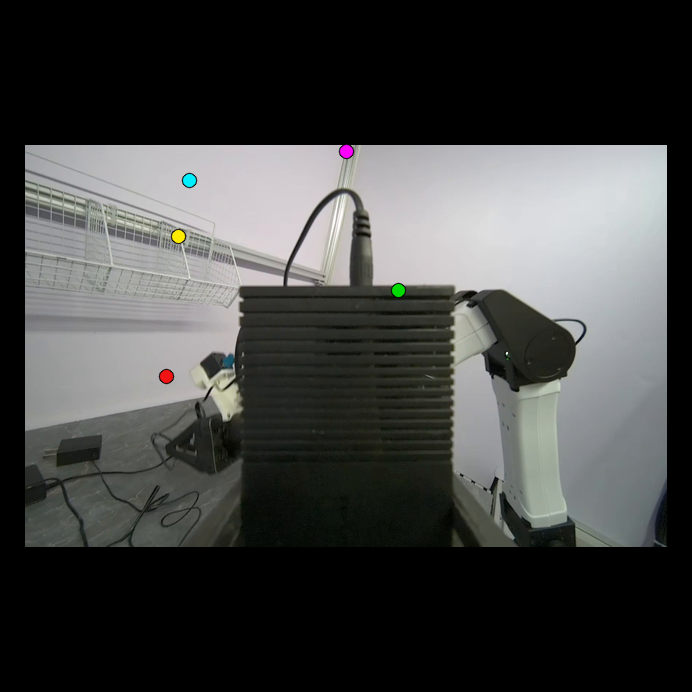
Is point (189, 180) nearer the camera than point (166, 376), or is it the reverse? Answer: point (189, 180)
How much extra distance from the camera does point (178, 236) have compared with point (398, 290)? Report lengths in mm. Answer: 460
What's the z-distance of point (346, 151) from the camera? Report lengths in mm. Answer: 878
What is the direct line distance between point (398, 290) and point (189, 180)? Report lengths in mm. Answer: 668
